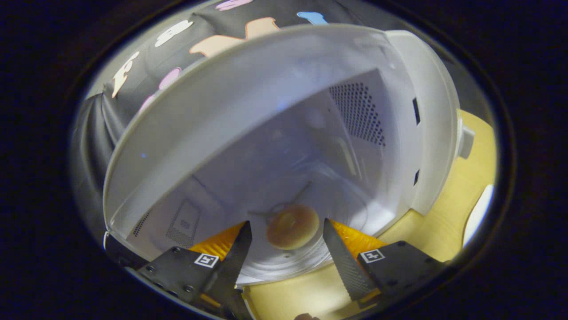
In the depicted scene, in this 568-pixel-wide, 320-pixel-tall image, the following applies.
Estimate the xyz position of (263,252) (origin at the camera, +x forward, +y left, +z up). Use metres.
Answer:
(0.167, 0.030, -0.147)

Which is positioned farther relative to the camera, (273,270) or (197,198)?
(197,198)

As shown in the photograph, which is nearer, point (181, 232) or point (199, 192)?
point (181, 232)

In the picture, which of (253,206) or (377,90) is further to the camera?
(253,206)

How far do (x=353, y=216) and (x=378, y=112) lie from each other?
0.145 m

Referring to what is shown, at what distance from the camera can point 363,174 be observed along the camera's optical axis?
162 mm

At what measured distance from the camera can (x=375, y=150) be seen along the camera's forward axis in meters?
0.113

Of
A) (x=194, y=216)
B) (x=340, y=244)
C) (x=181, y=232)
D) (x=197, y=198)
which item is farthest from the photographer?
(x=197, y=198)

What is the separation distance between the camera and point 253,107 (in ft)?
0.150

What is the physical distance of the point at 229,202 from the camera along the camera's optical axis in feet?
0.953

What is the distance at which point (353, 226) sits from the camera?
5.74 inches

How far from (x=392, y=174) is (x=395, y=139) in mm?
45

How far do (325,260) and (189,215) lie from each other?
0.239 metres

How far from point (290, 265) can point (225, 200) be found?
0.694 feet

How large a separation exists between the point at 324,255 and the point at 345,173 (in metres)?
0.148

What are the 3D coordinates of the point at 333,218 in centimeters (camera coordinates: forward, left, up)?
(17.0, -6.7, -8.4)

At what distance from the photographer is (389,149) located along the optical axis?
93 mm

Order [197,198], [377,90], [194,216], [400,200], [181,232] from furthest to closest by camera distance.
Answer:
1. [197,198]
2. [194,216]
3. [181,232]
4. [400,200]
5. [377,90]

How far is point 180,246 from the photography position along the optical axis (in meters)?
0.127

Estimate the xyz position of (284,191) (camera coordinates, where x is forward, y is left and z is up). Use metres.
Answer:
(0.271, 0.000, -0.062)

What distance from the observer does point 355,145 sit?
14.4cm

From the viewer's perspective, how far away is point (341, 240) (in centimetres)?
9.1

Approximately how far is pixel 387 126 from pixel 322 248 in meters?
0.164
